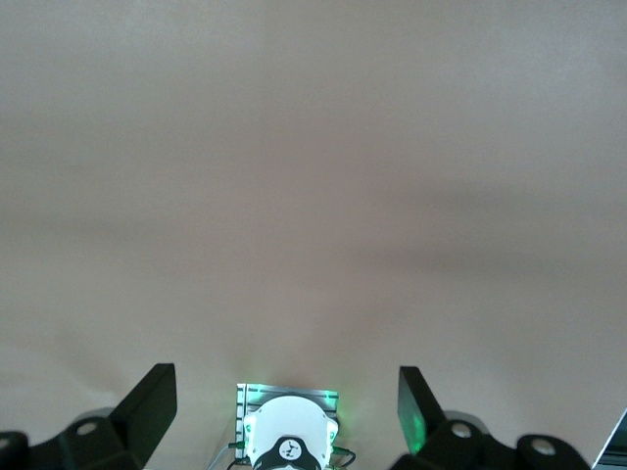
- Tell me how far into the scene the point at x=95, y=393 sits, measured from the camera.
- 73.1 cm.
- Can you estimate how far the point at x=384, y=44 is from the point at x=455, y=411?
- 67.0 cm.
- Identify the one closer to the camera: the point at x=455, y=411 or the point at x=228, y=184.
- The point at x=228, y=184.
